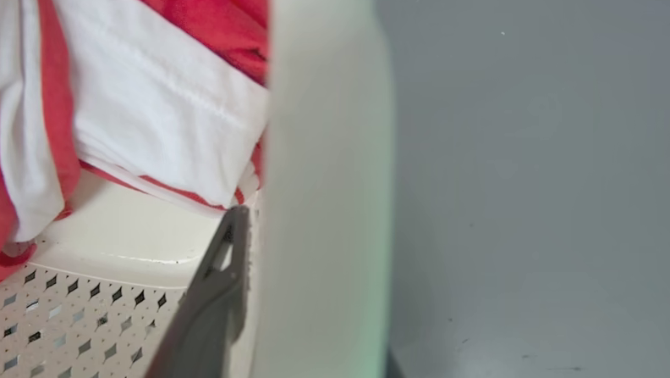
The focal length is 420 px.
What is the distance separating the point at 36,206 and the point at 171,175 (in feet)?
0.203

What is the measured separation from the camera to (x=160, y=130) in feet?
0.518

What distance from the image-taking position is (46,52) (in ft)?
0.456

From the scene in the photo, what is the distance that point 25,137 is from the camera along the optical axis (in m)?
0.146

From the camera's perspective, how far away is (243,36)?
6.03 inches

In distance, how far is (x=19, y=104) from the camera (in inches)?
5.52

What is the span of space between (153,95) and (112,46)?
0.91 inches

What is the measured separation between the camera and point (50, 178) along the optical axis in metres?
0.157

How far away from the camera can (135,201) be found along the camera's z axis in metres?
0.198

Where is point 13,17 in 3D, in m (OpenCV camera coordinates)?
(-0.111, -0.060, 0.129)

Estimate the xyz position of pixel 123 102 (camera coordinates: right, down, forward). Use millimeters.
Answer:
(-82, -34, 153)

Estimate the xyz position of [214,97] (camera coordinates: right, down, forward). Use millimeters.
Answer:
(-46, -35, 155)

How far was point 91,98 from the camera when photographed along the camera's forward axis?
152 mm

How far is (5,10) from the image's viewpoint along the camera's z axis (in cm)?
12.6
